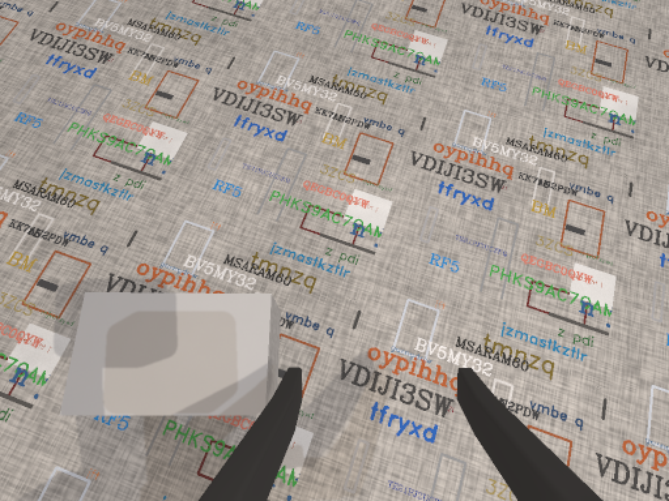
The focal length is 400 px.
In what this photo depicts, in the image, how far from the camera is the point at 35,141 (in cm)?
27.1

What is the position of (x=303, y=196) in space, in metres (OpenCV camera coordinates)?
(-0.020, -0.036, 0.265)

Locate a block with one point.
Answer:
[174,354]

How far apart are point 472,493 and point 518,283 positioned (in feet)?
0.404

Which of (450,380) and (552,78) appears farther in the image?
(552,78)

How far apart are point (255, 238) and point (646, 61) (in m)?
0.333

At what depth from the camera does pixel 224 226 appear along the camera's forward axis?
25.6 centimetres

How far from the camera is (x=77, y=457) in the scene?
0.211m

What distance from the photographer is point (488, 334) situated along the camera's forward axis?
0.239 metres

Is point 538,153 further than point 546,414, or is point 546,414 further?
point 538,153

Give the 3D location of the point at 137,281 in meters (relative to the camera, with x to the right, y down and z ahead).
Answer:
(-0.120, 0.019, 0.242)

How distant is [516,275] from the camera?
0.827 feet

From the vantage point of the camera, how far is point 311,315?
240 millimetres

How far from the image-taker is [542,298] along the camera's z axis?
0.248 m

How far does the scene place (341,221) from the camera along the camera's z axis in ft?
0.853

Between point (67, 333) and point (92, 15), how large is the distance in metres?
0.246

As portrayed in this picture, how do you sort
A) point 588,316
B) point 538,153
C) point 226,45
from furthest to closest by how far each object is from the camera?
1. point 226,45
2. point 538,153
3. point 588,316

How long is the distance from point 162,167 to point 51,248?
0.084 m
